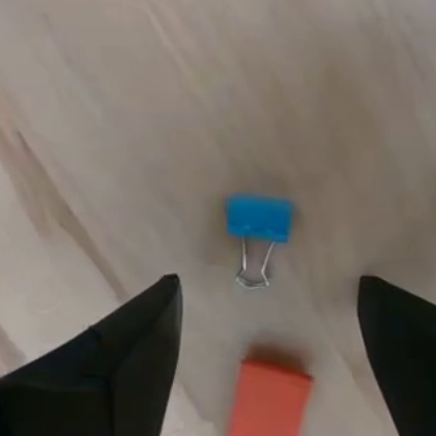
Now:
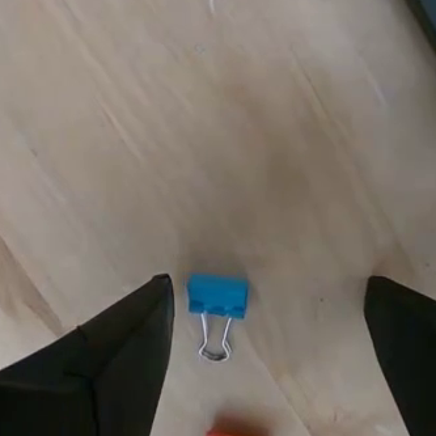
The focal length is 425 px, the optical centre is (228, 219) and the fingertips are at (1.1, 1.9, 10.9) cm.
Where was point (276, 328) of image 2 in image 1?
[320, 254]
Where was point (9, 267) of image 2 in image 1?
[44, 188]
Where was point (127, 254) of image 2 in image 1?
[165, 173]
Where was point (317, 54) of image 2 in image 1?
out of view
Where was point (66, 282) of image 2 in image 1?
[102, 203]
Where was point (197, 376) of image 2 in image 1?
[232, 304]
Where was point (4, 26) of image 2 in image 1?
out of view
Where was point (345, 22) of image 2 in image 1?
out of view
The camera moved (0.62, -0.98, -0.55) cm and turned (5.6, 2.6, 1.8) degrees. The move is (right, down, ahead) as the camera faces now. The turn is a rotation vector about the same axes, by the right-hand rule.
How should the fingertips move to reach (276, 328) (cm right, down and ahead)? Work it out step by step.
In image 1: (320, 254)
Lens distortion: small
Without the rotation = (320, 254) rotated by (-5.6, -2.6, -1.8) degrees = (303, 293)
Parallax in y = 293 - 328 = -35 px
Pixels from centre = 293 - 219 = 74 px
Depth = (focal length * move down - pixels from centre * move ahead) / parallax = (425 * (-0.98) - 74 * (-0.55)) / (-35) = (-416.5 - (-40.7)) / (-35) = -375.8 / (-35) = 10.7 cm
Right of the camera = (x - centre x) * depth / focal length = (276 - 228) * 10.7 / 425 = 1.2 cm
Down from the camera = (y - centre y) * depth / focal length = (328 - 219) * 10.7 / 425 = 2.7 cm
Offset = (right, down, depth) - fingertips = (1.2, 2.7, 10.7) - (1.1, 1.9, 10.9) = (0.1, 0.8, -0.2) cm
Between the fingers? yes
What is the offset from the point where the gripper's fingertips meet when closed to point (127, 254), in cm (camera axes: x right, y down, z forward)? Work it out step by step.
In image 1: (165, 173)
Lens distortion: small
Without the rotation = (165, 173) rotated by (-5.6, -2.6, -1.8) degrees = (145, 217)
Parallax in y = 217 - 254 = -37 px
Pixels from centre = 217 - 219 = -2 px
Depth = (focal length * move down - pixels from centre * move ahead) / parallax = (425 * (-0.98) - (-2) * (-0.55)) / (-37) = (-416.5 - 1.1) / (-37) = -417.6 / (-37) = 11.3 cm
Right of the camera = (x - centre x) * depth / focal length = (127 - 228) * 11.3 / 425 = -2.7 cm
Down from the camera = (y - centre y) * depth / focal length = (254 - 219) * 11.3 / 425 = 0.9 cm
Offset = (right, down, depth) - fingertips = (-2.7, 0.9, 11.3) - (1.1, 1.9, 10.9) = (-3.8, -1.0, 0.4) cm
Between the fingers? maybe
